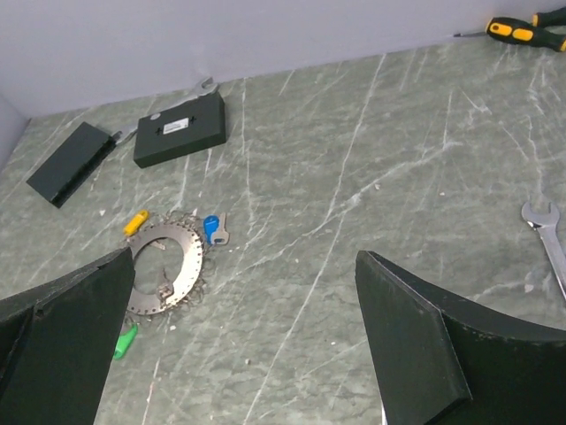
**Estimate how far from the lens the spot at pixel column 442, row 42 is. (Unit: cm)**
It's 59.6 cm away.

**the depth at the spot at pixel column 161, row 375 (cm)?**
The spot at pixel column 161, row 375 sits about 44.9 cm away.

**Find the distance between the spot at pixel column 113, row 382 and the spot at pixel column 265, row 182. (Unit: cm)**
Around 32.6 cm, point to point.

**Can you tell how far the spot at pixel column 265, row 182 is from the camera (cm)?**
The depth is 55.5 cm.

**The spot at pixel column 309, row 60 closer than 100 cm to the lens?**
Yes.

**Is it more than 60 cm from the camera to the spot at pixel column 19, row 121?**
Yes.

